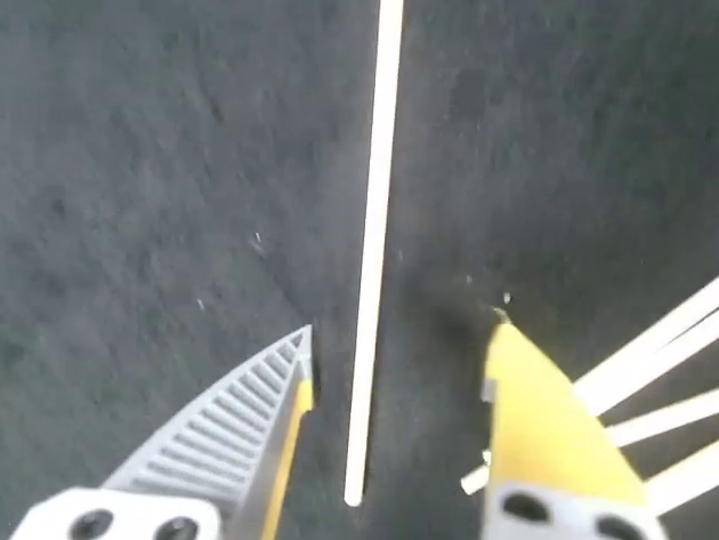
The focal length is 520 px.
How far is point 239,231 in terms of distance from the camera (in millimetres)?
152

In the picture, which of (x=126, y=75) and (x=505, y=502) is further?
(x=126, y=75)

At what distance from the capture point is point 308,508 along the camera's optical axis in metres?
0.175

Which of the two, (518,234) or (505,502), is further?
(518,234)

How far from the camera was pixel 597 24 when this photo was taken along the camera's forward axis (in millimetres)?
139

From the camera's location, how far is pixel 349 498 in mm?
174

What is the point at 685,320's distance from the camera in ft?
0.520

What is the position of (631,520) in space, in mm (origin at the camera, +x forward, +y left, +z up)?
(75, -38, -35)

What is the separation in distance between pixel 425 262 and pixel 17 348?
0.429 ft

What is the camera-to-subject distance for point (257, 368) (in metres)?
0.113

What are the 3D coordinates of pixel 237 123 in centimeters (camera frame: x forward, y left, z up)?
(14.5, 3.4, 4.1)

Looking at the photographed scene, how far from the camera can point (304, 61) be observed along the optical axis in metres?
0.141

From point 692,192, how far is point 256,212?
125 millimetres

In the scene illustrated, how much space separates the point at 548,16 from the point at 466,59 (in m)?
0.024

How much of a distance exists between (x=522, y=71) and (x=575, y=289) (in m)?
0.065

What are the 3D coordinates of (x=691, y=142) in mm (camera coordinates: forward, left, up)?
(146, -92, 35)

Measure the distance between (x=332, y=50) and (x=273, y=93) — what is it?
2.0 centimetres

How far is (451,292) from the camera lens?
0.513ft

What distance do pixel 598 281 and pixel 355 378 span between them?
78 mm

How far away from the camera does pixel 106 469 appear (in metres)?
0.172
